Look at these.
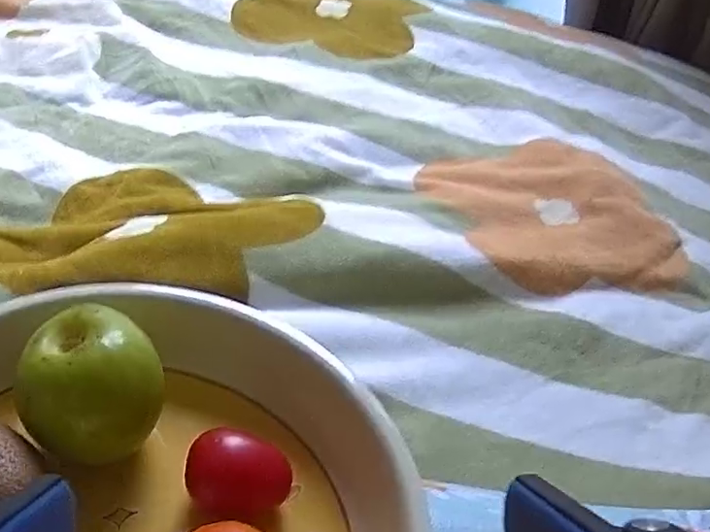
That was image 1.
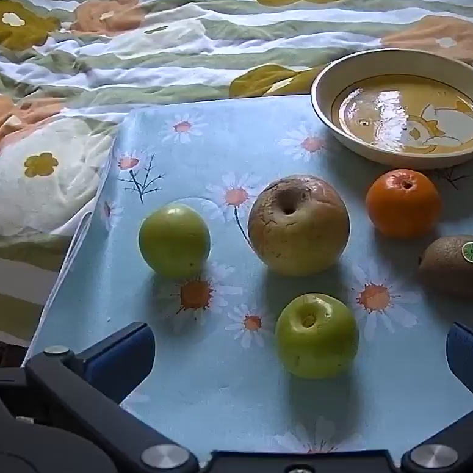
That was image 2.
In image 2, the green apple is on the right.
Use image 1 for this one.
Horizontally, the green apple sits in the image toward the left.
